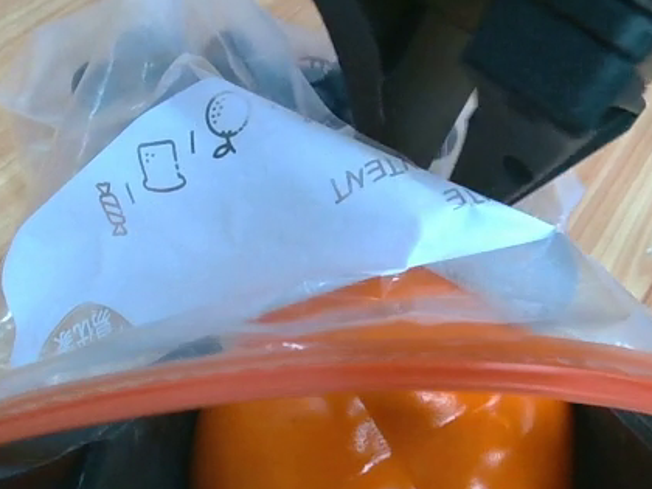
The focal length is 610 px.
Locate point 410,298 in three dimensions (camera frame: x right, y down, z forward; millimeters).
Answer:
(14, 9, 99)

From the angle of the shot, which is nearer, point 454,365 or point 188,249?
point 454,365

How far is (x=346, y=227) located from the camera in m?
0.105

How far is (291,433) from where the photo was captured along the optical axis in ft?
0.300

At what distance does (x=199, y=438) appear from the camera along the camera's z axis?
8.8 centimetres

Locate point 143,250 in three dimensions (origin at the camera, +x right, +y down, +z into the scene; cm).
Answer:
(-3.5, 0.1, 12.2)

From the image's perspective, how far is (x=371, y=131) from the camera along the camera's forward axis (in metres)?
0.154

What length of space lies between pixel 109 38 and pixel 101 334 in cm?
17.3

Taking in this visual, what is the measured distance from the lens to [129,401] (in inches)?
3.21

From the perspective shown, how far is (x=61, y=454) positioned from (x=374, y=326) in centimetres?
4.5

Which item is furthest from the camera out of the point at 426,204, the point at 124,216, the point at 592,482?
the point at 124,216

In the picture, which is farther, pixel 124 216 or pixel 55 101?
pixel 55 101

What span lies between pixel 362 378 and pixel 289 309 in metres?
0.028

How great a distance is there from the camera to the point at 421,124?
6.49 inches

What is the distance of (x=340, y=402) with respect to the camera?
91 millimetres

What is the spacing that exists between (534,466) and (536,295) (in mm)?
28

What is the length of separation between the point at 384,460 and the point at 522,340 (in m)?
0.027

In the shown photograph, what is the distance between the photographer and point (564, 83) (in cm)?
8.0

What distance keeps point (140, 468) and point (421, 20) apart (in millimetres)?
103

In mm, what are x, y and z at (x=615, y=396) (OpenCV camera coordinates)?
(40, 21, 78)

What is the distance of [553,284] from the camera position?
10.1cm

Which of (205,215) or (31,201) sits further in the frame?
(31,201)

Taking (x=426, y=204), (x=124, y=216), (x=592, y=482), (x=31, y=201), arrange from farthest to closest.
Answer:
(x=31, y=201) > (x=124, y=216) > (x=426, y=204) > (x=592, y=482)
